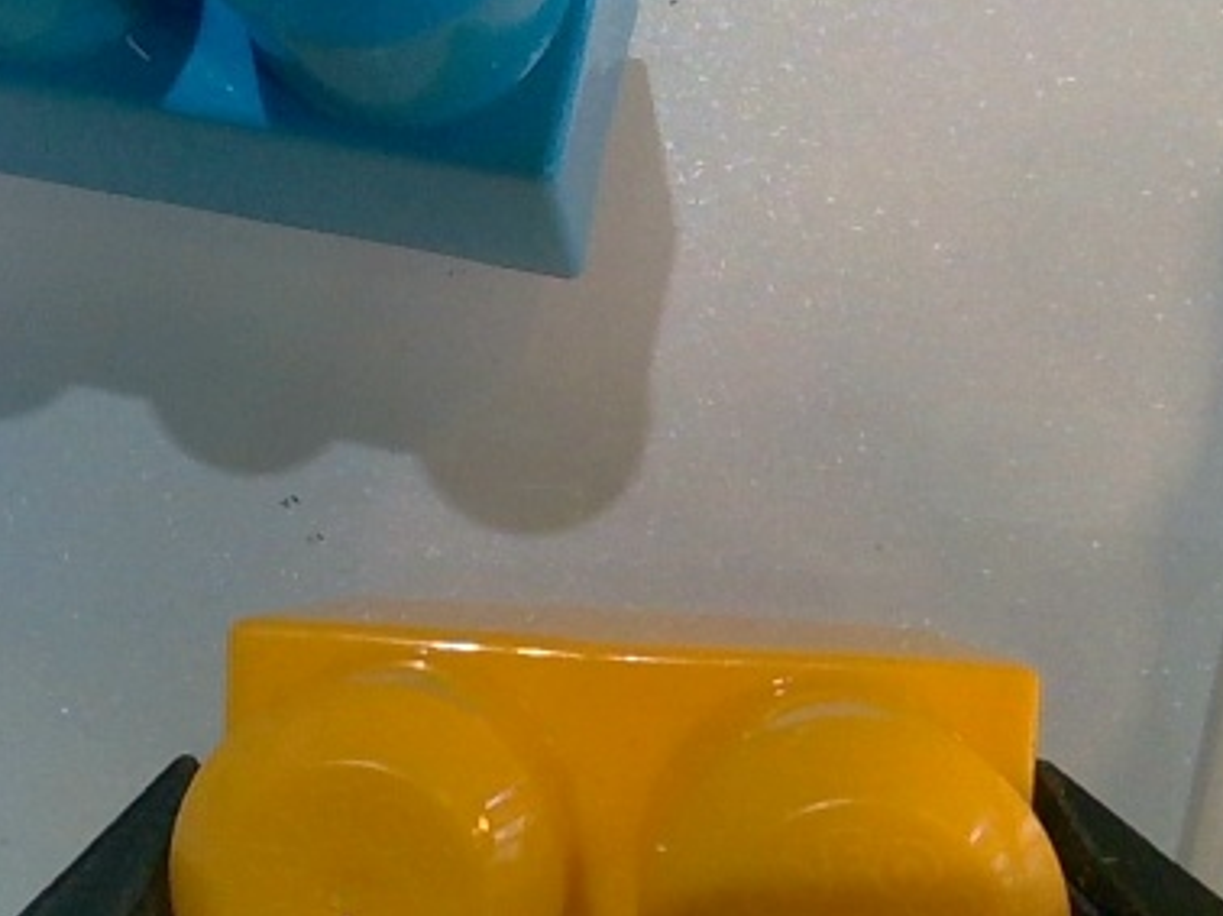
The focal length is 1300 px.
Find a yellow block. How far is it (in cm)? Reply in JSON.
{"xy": [622, 713], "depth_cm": 9.5}
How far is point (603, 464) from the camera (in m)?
0.143
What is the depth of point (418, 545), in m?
0.145
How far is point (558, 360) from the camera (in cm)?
14.4
